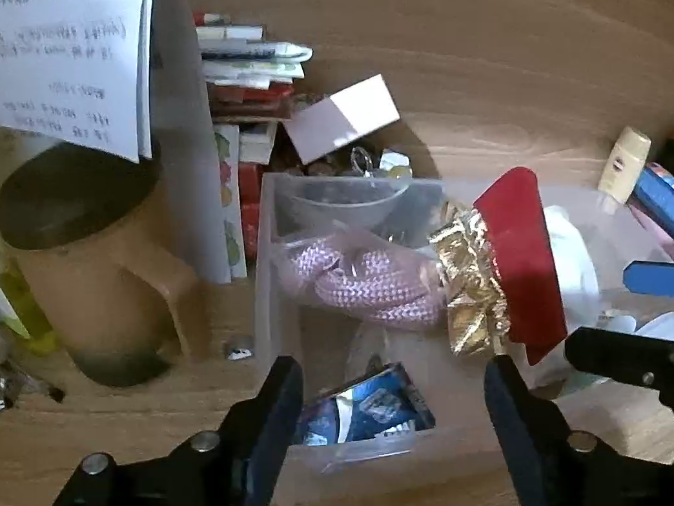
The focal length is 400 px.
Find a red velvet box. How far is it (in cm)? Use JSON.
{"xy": [523, 260], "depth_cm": 13.4}
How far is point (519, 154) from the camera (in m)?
0.383
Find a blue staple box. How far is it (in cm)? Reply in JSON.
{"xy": [363, 415], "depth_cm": 12.1}
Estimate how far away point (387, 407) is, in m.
0.122
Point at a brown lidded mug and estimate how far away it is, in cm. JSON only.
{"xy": [91, 260], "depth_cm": 12.0}
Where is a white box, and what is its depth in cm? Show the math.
Pixel: (343, 118)
Endpoints: (291, 141), (391, 95)
Size in the image = sqrt((391 - 291)^2 + (141 - 95)^2) = 110 px
Actual size ≈ 7.0 cm
Depth = focal length * actual size / size in the image = 400 * 7.0 / 110 = 25.5 cm
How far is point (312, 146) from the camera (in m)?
0.243
